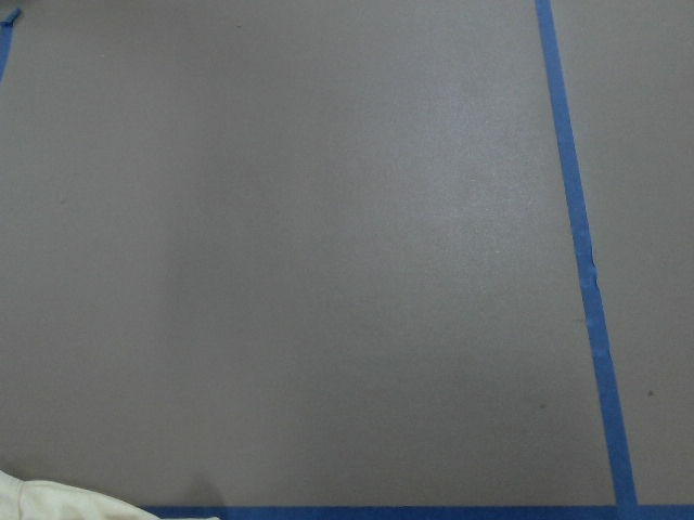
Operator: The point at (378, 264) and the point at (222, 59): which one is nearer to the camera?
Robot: the point at (378, 264)
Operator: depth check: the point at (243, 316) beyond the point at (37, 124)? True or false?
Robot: false
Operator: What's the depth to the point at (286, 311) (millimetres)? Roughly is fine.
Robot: 293mm
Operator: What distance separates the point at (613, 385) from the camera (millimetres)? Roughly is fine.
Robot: 262mm
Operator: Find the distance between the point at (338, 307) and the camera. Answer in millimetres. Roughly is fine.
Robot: 291mm
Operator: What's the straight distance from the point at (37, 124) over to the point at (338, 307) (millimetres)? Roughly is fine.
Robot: 259mm
